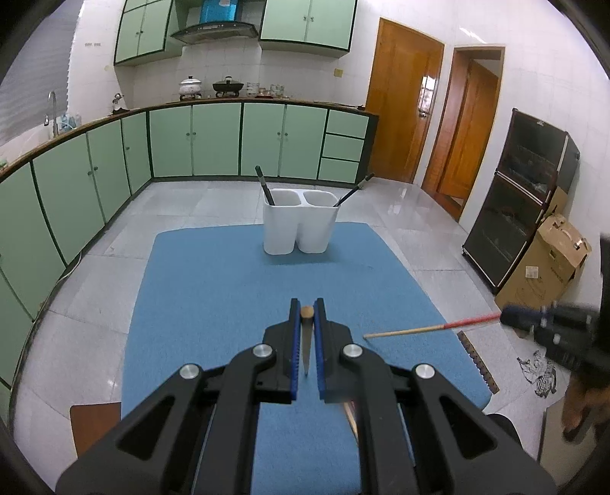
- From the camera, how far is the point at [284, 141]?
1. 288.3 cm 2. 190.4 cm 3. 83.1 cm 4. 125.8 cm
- 2
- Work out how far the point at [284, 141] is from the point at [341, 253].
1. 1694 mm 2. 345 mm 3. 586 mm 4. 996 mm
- 1
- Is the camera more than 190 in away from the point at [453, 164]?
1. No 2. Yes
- 1
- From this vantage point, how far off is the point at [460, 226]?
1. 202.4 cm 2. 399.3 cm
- 1
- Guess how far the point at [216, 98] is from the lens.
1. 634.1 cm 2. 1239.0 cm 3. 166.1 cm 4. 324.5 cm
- 3
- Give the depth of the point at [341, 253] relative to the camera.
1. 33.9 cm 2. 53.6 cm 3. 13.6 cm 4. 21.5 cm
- 2
